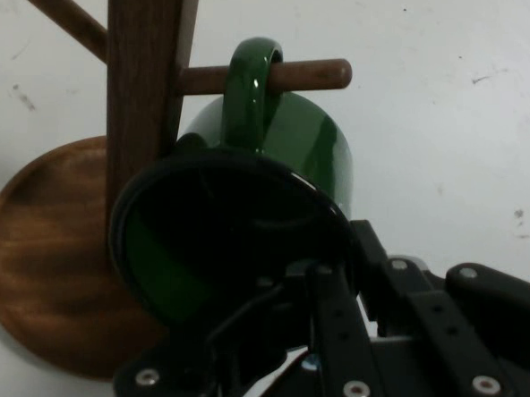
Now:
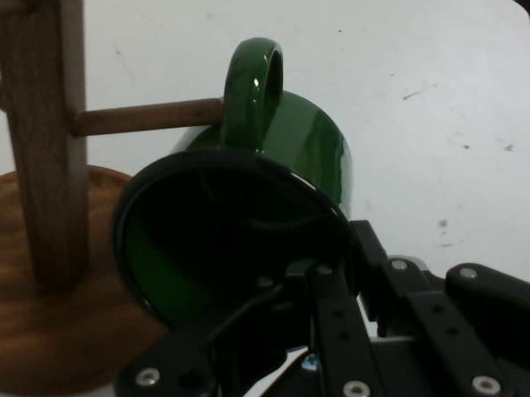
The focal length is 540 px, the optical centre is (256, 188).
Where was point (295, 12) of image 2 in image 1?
out of view
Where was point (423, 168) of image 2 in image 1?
[496, 155]
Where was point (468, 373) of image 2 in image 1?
on the gripper
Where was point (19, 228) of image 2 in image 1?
[88, 196]
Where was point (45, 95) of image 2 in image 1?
[155, 43]
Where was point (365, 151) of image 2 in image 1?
[435, 135]
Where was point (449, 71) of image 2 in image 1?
[519, 56]
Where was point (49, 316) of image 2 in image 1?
[121, 289]
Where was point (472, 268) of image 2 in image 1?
on the gripper
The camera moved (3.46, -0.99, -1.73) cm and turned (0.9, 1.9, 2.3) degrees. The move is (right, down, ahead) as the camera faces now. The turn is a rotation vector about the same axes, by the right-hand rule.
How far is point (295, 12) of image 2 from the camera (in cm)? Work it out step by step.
In image 1: out of view, so can't triangulate
Estimated depth ≈ 54.9 cm
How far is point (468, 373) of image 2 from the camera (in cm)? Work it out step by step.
In image 1: it moves with the camera, so can't triangulate
Estimated depth ≈ 9.5 cm
